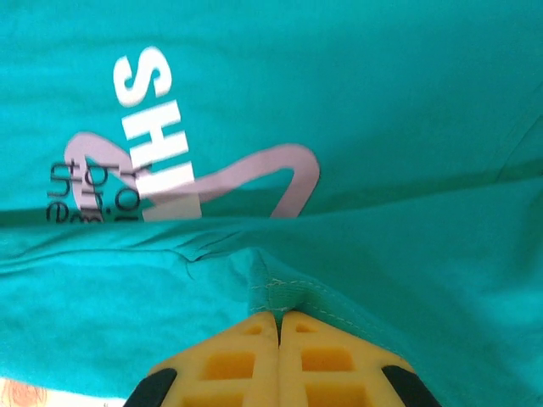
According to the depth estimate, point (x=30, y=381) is 16.5 cm from the camera.
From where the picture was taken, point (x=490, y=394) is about 13.7 cm away.
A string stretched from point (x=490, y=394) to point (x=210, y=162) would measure 16.2 cm.
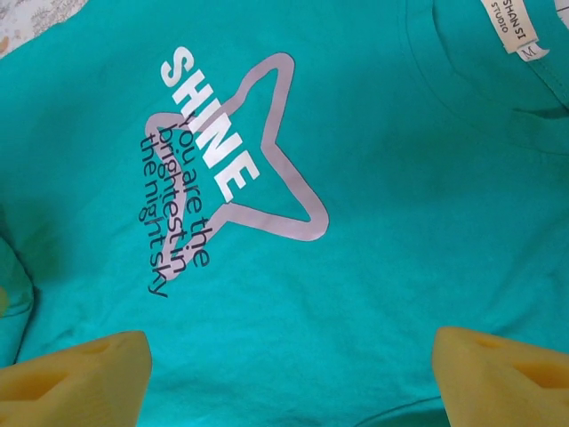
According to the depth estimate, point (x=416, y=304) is 18.2 cm from the camera.
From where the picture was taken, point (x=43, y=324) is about 31.2 cm away.
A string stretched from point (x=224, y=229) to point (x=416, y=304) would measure 13.1 cm.
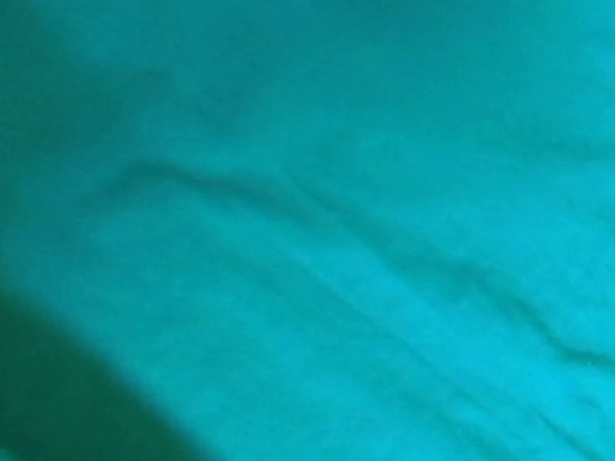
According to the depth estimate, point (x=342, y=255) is 17.0 cm from the camera.
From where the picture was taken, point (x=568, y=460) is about 22.1 cm away.
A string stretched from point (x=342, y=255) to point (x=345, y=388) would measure 3.6 cm.
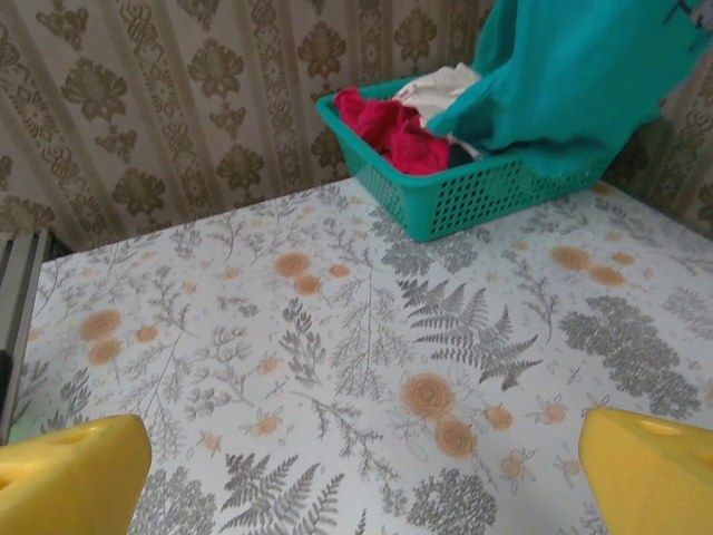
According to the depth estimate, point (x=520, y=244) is 49.3 cm from the camera.
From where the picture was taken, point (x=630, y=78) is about 38.0 cm away.
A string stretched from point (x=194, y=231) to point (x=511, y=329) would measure 39.2 cm.
